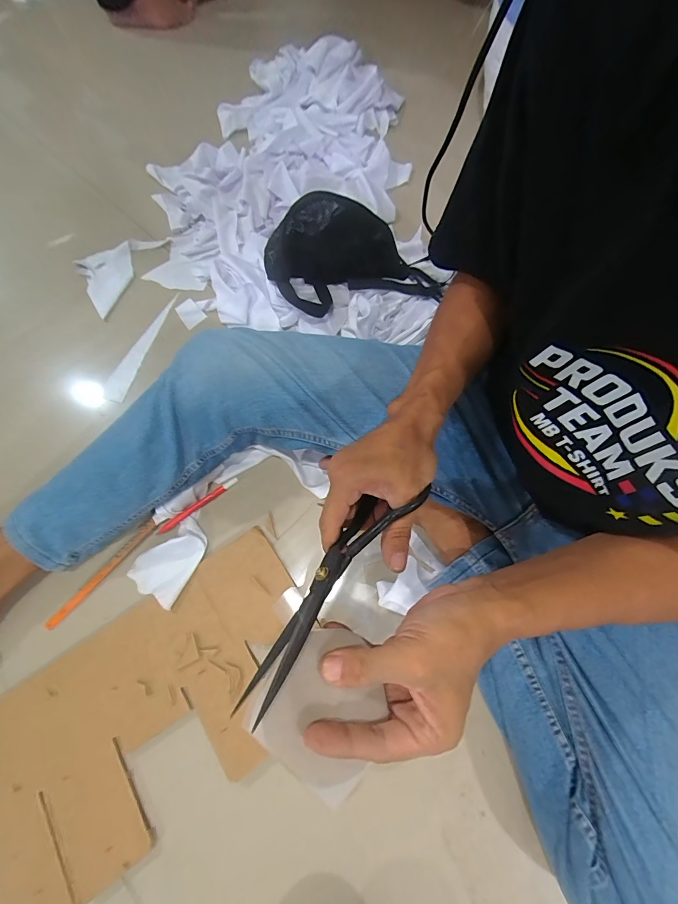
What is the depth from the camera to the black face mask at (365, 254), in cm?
61.0
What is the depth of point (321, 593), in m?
0.261
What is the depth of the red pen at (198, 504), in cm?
53.4
